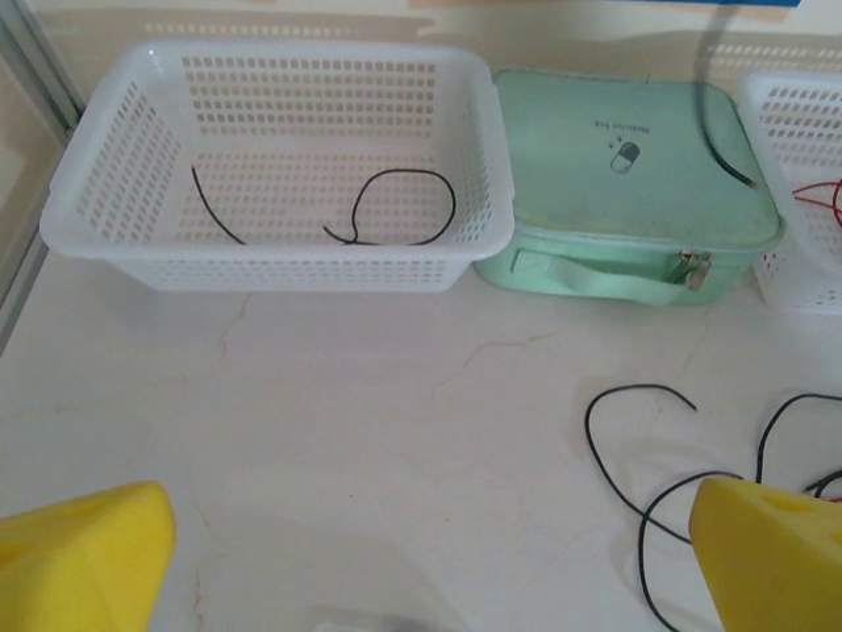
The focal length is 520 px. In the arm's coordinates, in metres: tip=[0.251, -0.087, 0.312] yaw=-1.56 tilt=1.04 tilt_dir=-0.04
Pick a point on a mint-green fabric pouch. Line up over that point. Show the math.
Mint-green fabric pouch: at (629, 213)
Going straight down, the gripper lands at: (394, 616)
Error right in the picture: about 0.185 m
Error up in the picture: about 0.282 m
Picture right, in the arm's axes = (cos(yaw), sin(yaw)) = (cos(-1.56), sin(-1.56)) = (0.011, -1.000)
Picture up, in the arm's axes = (-sin(yaw), cos(yaw)) = (1.000, 0.011)
Move = error right * picture right + error up * picture up = 0.185 * (0.011, -1.000) + 0.282 * (1.000, 0.011) = (0.284, -0.182) m
Target = tip + move = (0.251, -0.087) + (0.284, -0.182) = (0.535, -0.269) m
Distance to move = sqrt(0.284^2 + (-0.182)^2) = 0.337 m
Lined up already (within 0.02 m)? 0.337 >= 0.02, so no
